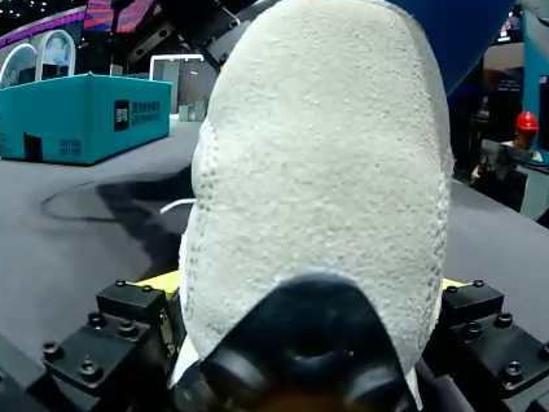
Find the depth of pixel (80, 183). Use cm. 29
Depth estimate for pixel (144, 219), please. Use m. 0.22
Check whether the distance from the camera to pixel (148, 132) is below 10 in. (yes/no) No
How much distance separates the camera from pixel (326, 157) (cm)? 5
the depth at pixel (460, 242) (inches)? 8
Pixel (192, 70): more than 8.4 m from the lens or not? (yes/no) No
